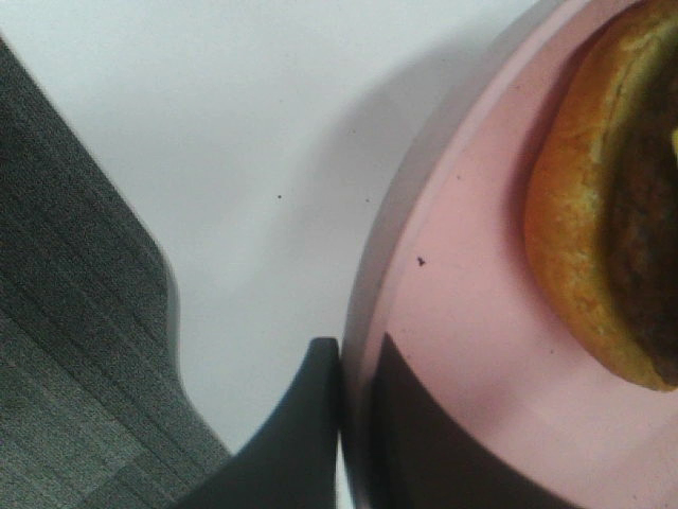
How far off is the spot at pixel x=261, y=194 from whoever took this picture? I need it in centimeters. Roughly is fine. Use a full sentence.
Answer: The spot at pixel x=261, y=194 sits 18 centimeters from the camera.
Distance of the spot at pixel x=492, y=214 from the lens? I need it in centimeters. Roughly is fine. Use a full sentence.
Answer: From where the picture was taken, the spot at pixel x=492, y=214 is about 12 centimeters away.
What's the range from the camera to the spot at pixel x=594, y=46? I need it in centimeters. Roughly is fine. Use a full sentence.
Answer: The spot at pixel x=594, y=46 is at a depth of 12 centimeters.
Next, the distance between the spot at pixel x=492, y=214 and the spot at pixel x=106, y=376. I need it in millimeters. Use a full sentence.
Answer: The distance of the spot at pixel x=492, y=214 from the spot at pixel x=106, y=376 is about 949 millimeters.
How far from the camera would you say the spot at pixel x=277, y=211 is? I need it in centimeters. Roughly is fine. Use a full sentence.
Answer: The distance between the lens and the spot at pixel x=277, y=211 is 19 centimeters.
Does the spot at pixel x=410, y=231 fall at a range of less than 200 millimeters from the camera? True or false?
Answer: true
